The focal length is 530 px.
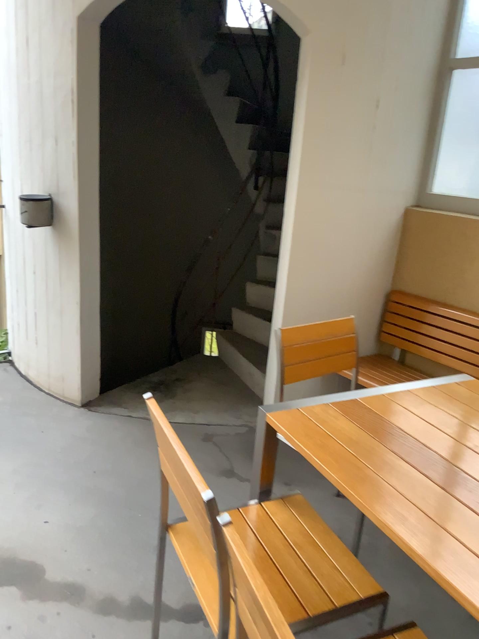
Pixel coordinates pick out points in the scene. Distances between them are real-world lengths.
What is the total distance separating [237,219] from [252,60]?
1.18 m

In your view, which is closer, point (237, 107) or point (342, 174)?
point (342, 174)

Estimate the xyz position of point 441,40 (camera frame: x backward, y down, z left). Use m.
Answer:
(-2.84, -1.46, -1.09)

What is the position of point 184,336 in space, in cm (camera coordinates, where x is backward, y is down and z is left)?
(-402, 19, 41)

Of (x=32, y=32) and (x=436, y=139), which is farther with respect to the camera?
(x=436, y=139)

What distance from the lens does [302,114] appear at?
2.53 meters

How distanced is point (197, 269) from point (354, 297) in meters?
1.38

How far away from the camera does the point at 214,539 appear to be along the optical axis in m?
1.07

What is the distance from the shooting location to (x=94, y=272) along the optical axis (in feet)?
9.51

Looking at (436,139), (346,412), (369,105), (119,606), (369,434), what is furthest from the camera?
(436,139)

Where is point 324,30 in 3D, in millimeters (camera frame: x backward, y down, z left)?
(-2447, -1303, -396)

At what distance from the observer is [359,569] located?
135 cm

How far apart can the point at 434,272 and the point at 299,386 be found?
112 centimetres

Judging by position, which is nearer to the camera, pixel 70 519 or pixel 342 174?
pixel 70 519

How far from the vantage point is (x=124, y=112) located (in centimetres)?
484

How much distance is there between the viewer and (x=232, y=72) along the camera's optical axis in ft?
13.2

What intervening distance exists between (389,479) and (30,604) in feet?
4.10

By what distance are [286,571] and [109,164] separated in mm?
4070

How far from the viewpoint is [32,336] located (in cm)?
322

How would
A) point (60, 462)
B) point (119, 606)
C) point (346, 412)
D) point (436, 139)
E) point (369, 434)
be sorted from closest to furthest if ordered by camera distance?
1. point (369, 434)
2. point (346, 412)
3. point (119, 606)
4. point (60, 462)
5. point (436, 139)

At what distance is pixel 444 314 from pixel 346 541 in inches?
50.3

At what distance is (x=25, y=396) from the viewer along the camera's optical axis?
307cm

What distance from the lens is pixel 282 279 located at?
2736 mm
